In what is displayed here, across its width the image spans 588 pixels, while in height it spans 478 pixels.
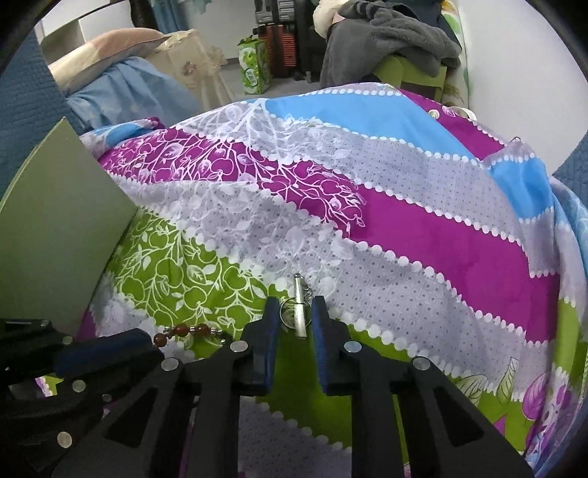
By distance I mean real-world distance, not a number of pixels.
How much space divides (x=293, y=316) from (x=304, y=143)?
0.140 metres

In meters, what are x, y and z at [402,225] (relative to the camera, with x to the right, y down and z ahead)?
(0.076, -0.014, 0.142)

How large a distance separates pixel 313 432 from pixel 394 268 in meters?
0.102

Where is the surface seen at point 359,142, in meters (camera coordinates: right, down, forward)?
(0.059, -0.089, 0.175)

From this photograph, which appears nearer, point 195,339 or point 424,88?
point 195,339

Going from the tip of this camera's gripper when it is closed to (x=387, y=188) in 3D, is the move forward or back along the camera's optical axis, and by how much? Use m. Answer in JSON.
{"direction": "forward", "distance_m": 0.031}

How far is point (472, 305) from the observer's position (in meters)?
0.114

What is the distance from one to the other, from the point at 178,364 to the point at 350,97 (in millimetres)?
259

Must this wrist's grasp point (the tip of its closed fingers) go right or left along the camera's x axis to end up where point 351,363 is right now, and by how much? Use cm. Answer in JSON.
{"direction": "right", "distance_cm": 2.1}

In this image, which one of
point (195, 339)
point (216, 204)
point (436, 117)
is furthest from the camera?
point (436, 117)

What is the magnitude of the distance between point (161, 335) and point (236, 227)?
8.4 centimetres

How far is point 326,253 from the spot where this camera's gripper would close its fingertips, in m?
0.038

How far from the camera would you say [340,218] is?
0.453 feet

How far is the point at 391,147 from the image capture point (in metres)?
0.169

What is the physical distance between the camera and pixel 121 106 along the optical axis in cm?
31.6

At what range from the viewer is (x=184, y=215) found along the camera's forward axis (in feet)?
0.473

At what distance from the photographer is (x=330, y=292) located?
12.9cm

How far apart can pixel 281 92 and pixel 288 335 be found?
143.2cm

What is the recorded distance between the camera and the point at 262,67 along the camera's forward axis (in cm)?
103.1

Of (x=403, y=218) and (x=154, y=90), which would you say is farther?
(x=154, y=90)

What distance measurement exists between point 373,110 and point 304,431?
25.9 cm

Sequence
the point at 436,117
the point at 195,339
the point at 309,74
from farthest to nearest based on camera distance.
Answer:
the point at 309,74 > the point at 436,117 > the point at 195,339

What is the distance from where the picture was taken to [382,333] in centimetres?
11.1

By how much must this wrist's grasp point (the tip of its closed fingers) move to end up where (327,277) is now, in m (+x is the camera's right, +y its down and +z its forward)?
(0.020, -0.017, 0.004)

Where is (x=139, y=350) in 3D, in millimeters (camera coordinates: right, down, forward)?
(-74, 50, 82)

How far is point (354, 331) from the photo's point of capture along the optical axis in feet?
0.375

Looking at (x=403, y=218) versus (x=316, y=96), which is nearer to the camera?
(x=403, y=218)
